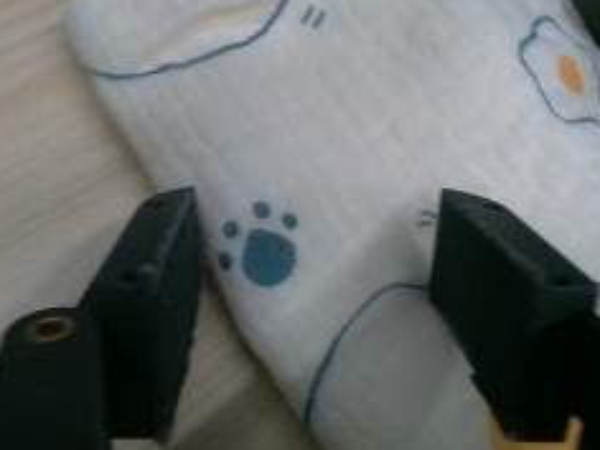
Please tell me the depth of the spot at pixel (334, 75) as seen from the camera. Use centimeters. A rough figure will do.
12 centimeters, roughly.
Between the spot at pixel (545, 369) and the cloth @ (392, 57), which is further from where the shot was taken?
The cloth @ (392, 57).
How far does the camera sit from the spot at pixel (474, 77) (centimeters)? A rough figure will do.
It's 12 centimeters away.
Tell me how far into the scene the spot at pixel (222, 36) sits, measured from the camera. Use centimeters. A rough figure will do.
Looks like 12 centimeters.
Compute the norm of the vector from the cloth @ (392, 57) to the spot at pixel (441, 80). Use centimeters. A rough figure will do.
About 1 centimeter.
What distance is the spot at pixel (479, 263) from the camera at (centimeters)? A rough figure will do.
8 centimeters from the camera.
